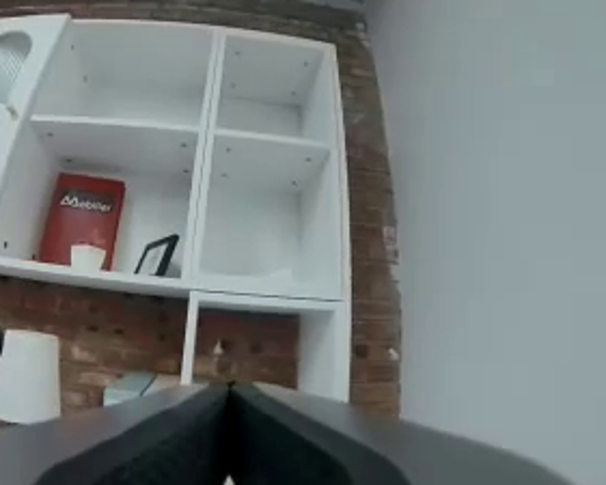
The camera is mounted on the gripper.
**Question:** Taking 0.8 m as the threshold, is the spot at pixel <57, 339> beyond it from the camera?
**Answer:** no

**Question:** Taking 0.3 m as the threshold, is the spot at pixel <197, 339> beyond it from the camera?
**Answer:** yes

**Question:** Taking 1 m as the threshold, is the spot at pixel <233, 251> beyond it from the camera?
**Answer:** no

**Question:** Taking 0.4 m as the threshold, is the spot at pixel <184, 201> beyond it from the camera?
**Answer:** yes

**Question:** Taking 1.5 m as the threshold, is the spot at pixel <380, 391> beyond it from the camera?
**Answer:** no

